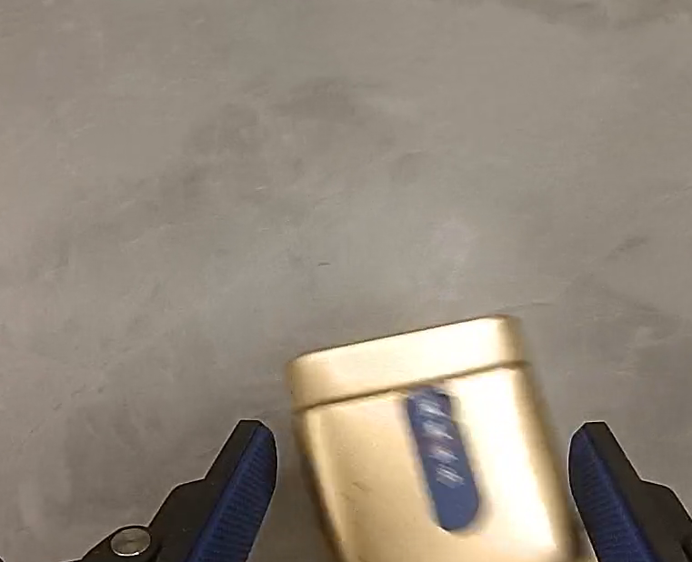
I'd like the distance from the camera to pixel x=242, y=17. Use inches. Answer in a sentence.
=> Pixel x=242, y=17 has a depth from the camera of 8.0 in.
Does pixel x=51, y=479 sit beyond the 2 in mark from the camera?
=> Yes.
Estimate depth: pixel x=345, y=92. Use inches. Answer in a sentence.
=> Measured from the camera, pixel x=345, y=92 is 7.4 in away.
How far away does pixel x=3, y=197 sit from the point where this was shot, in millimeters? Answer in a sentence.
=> Pixel x=3, y=197 is at a depth of 164 mm.
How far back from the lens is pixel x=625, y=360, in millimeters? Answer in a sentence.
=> The depth of pixel x=625, y=360 is 149 mm.
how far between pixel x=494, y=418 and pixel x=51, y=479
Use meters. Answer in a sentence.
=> A string stretched from pixel x=494, y=418 to pixel x=51, y=479 would measure 0.115 m.
